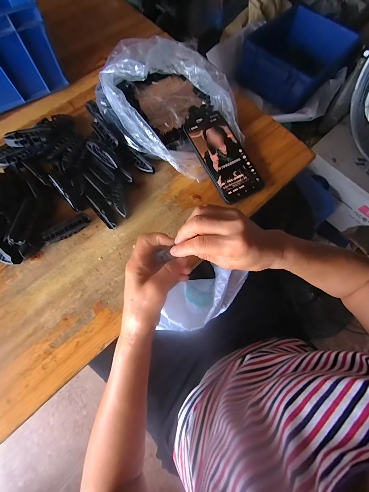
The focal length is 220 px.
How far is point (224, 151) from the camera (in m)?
0.381
